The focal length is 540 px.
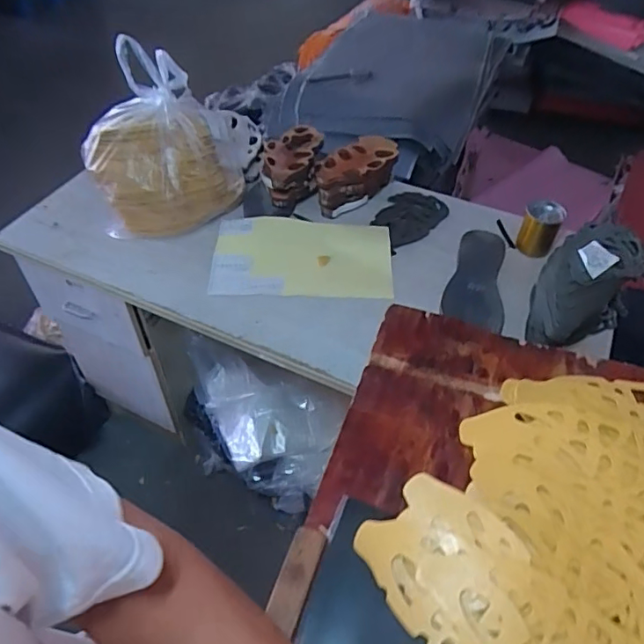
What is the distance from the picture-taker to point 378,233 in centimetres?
109.4

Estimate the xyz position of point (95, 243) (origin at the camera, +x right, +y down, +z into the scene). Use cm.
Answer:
(-46.7, -16.2, 110.4)

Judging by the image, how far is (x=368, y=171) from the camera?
1112 millimetres

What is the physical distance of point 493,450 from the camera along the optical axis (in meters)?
0.64

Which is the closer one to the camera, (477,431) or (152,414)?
(477,431)

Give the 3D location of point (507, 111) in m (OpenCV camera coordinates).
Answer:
(0.898, -1.021, 2.594)

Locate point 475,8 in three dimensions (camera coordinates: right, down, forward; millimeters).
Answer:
(665, -1358, 2317)

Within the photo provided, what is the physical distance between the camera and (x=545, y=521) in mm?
564

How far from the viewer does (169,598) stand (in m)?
0.34

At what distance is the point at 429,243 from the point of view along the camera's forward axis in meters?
1.11

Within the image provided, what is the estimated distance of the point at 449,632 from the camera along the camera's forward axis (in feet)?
1.67

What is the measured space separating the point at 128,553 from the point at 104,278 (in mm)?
850

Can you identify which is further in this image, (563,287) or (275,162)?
(275,162)

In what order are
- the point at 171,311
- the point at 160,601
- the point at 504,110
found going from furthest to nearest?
the point at 504,110, the point at 171,311, the point at 160,601

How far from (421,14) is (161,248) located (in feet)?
6.32

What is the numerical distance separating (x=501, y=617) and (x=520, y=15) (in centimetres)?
245.6

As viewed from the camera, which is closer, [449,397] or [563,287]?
[449,397]

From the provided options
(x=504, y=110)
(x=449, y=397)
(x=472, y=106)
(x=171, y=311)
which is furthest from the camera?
(x=504, y=110)

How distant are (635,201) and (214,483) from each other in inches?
61.75

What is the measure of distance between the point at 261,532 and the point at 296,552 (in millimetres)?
948

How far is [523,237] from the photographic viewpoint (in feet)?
3.50

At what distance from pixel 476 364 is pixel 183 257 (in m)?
0.62

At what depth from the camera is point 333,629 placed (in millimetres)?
534
